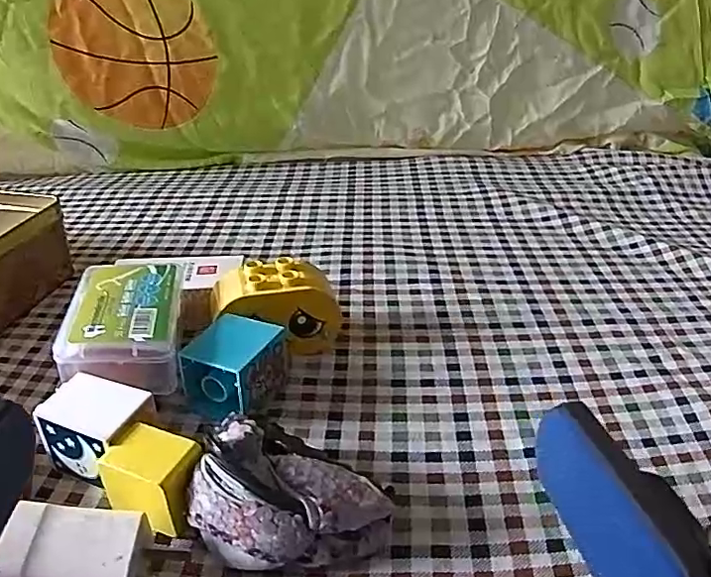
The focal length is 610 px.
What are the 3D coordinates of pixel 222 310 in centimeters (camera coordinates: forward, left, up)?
(27.7, 6.1, -1.1)

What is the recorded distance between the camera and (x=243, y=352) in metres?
0.248

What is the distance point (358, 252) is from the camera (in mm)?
397

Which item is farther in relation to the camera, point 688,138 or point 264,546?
point 688,138

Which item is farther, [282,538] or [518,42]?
[518,42]

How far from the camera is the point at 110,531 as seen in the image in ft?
0.564

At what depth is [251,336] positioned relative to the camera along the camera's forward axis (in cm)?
25.8

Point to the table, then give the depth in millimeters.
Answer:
(476, 301), 343 millimeters

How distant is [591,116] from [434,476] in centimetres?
45.1

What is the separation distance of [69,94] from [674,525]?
55.1 centimetres

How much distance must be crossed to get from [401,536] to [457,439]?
0.188 feet

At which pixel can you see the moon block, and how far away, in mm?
(89, 425), 201 mm

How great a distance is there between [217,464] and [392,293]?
7.33 inches

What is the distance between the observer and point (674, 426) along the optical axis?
0.240 m

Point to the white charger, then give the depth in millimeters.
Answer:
(69, 564), 158 millimeters

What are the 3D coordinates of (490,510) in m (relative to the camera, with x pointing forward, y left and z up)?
(0.209, -0.050, -0.081)

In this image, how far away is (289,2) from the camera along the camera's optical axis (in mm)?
477

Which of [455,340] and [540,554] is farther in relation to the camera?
[455,340]

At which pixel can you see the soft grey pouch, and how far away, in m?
[288, 505], 0.176 m

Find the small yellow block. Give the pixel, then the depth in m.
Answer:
(149, 475), 0.185 m

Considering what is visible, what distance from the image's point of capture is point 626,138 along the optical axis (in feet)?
1.854

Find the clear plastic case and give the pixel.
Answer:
[124, 321]

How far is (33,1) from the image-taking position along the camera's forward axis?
44.1 cm
